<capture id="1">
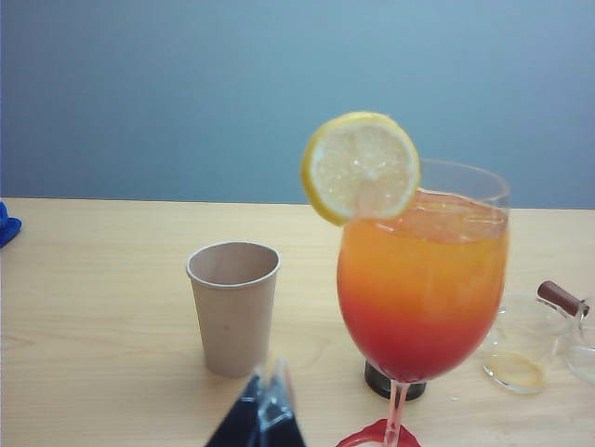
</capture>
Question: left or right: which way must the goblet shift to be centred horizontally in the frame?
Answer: left

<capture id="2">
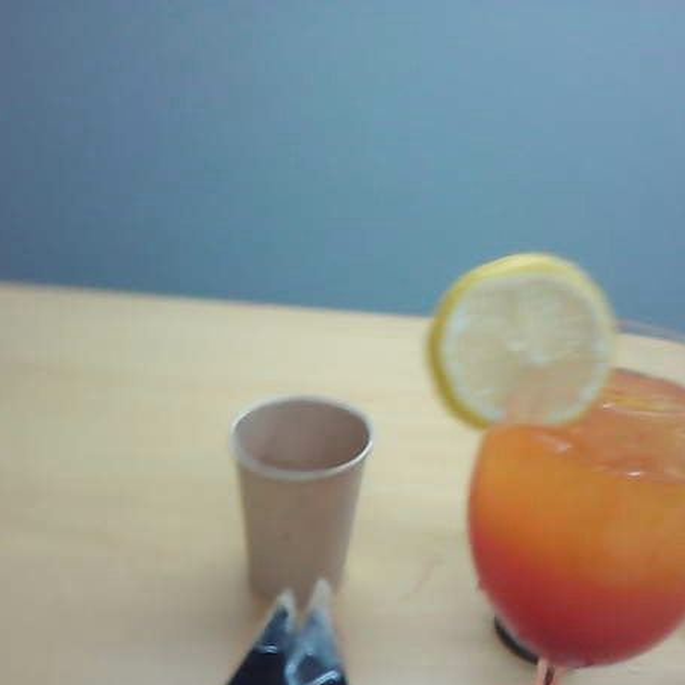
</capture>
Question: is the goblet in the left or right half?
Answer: right

